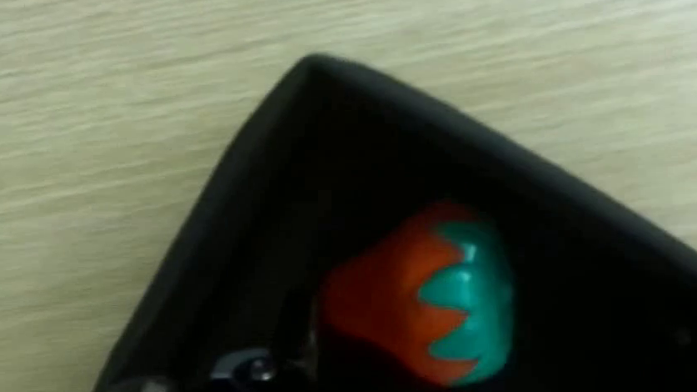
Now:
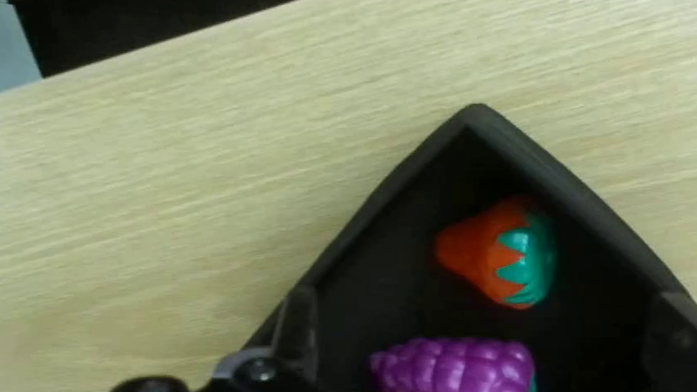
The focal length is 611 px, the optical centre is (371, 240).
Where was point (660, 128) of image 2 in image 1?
[654, 161]
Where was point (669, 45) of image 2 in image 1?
[674, 41]
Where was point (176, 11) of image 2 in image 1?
out of view
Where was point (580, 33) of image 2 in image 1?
[551, 10]
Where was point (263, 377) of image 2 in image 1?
on the gripper
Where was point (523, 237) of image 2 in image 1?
moved
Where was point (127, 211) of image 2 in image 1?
out of view
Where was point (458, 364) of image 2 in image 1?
out of view
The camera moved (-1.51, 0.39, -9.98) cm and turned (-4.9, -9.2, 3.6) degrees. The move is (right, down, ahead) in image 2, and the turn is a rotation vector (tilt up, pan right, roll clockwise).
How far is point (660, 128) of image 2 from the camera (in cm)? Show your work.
Match in image 1: (654, 161)
Lens distortion: small
Corrected for the turn = (654, 161) rotated by (4.9, 9.2, -3.6) degrees = (782, 74)
Parallax in x = 782 - 660 = 122 px
Pixels from centre = 782 - 371 = 411 px
Depth = (focal length × move right - pixels from centre × move ahead) / parallax = (611 × (-1.51) - 411 × (-9.98)) / 122 = (-922.61 - (-4101.78)) / 122 = 3179.17 / 122 = 26.1 cm
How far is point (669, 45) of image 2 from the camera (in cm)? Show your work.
Match in image 1: (674, 41)
Lens distortion: small
Corrected for the turn = (674, 41) rotated by (4.9, 9.2, -3.6) degrees = (805, -68)
Parallax in x = 805 - 669 = 136 px
Pixels from centre = 805 - 371 = 434 px
Depth = (focal length × move right - pixels from centre × move ahead) / parallax = (611 × (-1.51) - 434 × (-9.98)) / 136 = (-922.61 - (-4331.32)) / 136 = 3408.71 / 136 = 25.1 cm
